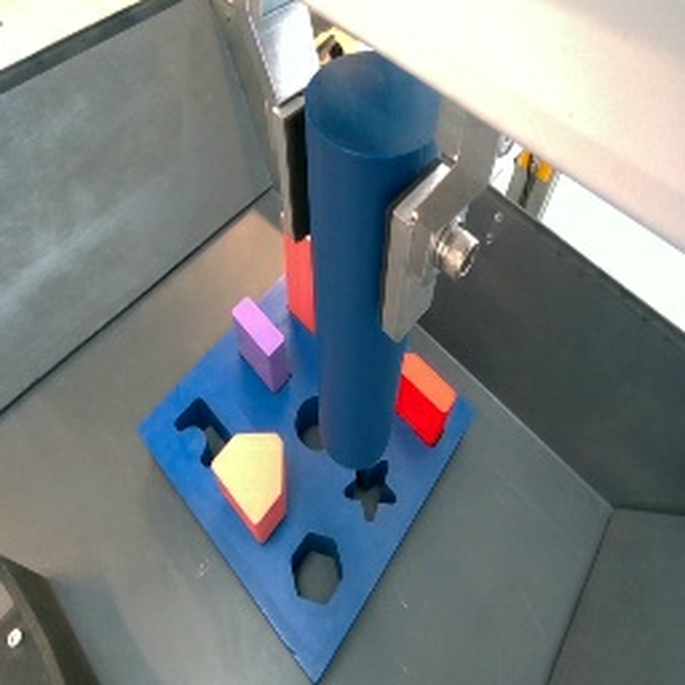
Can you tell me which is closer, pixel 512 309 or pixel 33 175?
pixel 512 309

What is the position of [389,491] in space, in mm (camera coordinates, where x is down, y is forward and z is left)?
(100, 372, -49)

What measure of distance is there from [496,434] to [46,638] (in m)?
0.423

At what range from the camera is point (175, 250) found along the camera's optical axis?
1.726ft

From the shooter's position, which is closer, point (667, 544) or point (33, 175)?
point (667, 544)

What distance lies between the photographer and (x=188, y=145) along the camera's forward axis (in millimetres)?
534

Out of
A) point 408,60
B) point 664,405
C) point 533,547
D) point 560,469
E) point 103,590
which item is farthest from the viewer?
point 560,469

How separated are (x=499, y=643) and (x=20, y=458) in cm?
48.0

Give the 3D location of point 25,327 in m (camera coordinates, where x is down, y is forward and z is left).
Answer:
(-0.012, 0.445, 0.333)

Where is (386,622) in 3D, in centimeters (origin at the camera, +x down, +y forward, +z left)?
(18.7, 36.9, -4.6)

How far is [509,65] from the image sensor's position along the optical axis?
63 mm

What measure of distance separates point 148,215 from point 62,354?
0.155m

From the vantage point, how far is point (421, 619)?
1.216 feet

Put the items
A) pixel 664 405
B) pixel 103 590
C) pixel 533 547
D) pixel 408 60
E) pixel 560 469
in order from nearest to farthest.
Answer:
1. pixel 408 60
2. pixel 664 405
3. pixel 103 590
4. pixel 533 547
5. pixel 560 469

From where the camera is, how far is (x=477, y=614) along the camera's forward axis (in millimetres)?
374

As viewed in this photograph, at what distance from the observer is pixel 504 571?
15.35 inches

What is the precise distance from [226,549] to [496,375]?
308 mm

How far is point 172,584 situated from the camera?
14.80 inches

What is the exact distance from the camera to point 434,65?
0.235 ft

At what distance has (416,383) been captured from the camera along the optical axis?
0.357 m

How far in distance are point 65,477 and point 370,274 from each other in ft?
1.354

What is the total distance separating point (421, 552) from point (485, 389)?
0.160 metres

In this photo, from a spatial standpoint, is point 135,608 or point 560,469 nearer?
point 135,608
